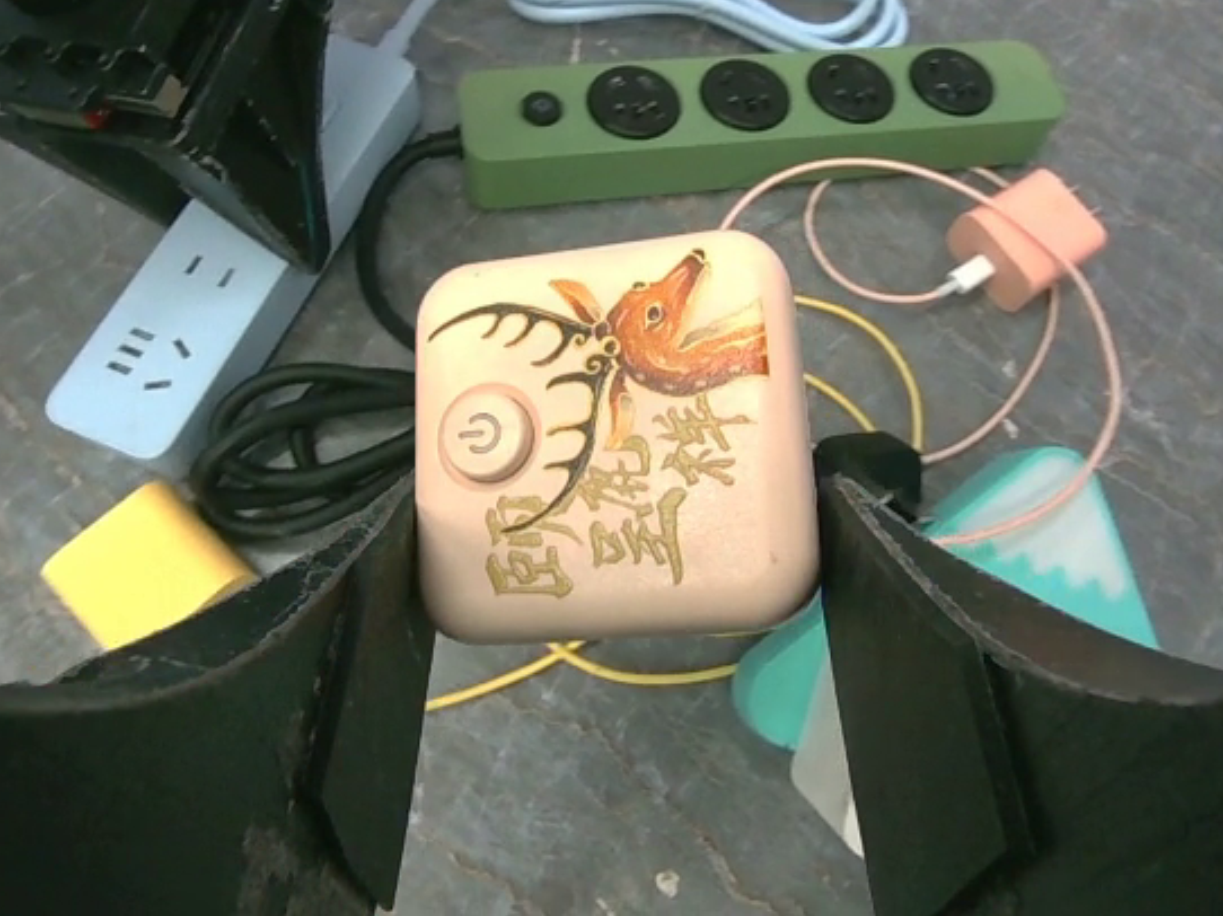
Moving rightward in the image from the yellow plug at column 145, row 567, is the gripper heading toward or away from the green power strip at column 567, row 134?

toward

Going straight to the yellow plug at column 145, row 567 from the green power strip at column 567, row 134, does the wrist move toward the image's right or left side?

left

